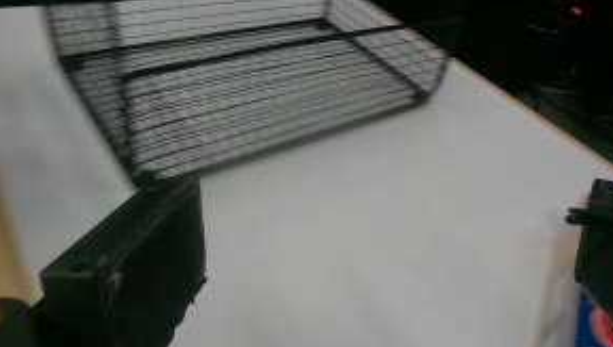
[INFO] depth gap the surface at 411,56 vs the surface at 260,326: 29.4 cm.
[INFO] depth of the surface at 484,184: 41.0 cm.
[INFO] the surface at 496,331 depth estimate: 29.7 cm.
